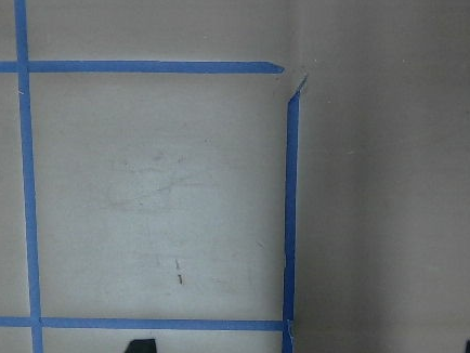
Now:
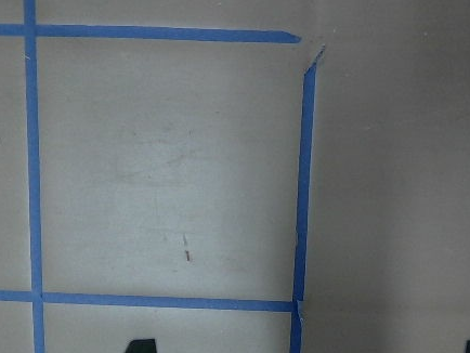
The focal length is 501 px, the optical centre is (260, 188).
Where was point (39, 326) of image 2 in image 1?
[38, 350]
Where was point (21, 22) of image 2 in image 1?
[14, 59]
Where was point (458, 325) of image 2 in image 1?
[444, 340]
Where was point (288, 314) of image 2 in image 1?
[279, 333]
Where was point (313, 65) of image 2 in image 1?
[296, 93]
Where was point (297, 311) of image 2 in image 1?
[287, 330]
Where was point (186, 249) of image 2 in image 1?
[179, 273]
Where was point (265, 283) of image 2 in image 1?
[256, 303]
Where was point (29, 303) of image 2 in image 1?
[28, 328]
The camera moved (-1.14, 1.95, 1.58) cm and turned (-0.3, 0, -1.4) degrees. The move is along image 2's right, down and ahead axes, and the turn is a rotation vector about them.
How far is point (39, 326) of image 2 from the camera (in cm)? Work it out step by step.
In image 1: (38, 350)
Lens distortion: small
With the camera's turn undone = (38, 350) rotated by (0.3, 0, 1.4) degrees = (35, 342)
Disparity in y = 342 - 326 = 16 px
Pixels from centre = 342 - 188 = 154 px
Depth = (focal length · move down - pixels from centre · move ahead) / disparity = (501 · 1.95 - 154 · 1.58) / 16 = (976.95 - 243.32) / 16 = 733.63 / 16 = 45.9 cm
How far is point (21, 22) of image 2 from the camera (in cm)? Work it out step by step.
In image 1: (14, 59)
Lens distortion: small
With the camera's turn undone = (14, 59) rotated by (0.3, 0, 1.4) degrees = (17, 50)
Disparity in y = 50 - 22 = 28 px
Pixels from centre = 50 - 188 = -138 px
Depth = (focal length · move down - pixels from centre · move ahead) / disparity = (501 · 1.95 - (-138) · 1.58) / 28 = (976.95 - (-218.04)) / 28 = 1194.99 / 28 = 42.7 cm
